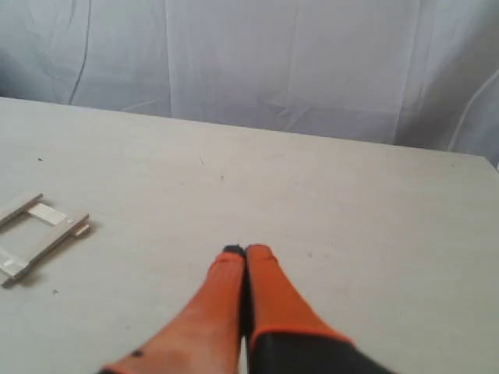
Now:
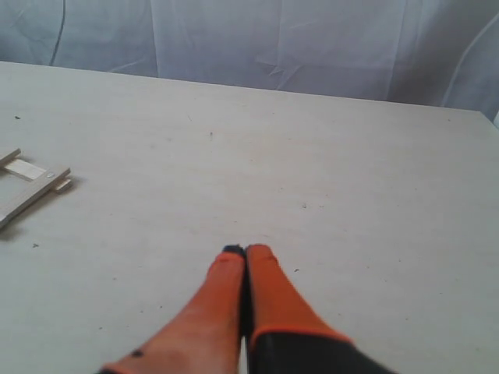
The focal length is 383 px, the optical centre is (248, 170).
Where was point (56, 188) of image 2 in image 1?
[75, 234]
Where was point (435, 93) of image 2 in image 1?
[440, 137]
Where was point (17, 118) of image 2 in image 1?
[40, 159]
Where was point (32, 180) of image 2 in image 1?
[54, 225]
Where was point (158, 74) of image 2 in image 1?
[172, 114]
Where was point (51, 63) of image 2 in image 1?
[70, 102]
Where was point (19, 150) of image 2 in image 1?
[41, 195]
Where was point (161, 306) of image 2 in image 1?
hidden
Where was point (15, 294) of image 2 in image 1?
[36, 342]
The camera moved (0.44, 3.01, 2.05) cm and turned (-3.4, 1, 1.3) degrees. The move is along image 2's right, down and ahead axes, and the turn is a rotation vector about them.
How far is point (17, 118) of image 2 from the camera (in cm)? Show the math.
In image 1: (40, 159)
Lens distortion: small
With the camera's turn undone = (40, 159) rotated by (3.4, -1, -1.3) degrees = (30, 141)
Disparity in y = 141 - 118 = 23 px
Pixels from centre = 141 - 170 = -29 px
Depth = (focal length * move down - pixels from centre * move ahead) / disparity = (383 * 3.01 - (-29) * 2.05) / 23 = (1152.83 - (-59.45)) / 23 = 1212.28 / 23 = 52.7 cm
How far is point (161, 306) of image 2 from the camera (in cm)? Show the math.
In image 1: hidden, so can't triangulate
Depth ~ 30.2 cm
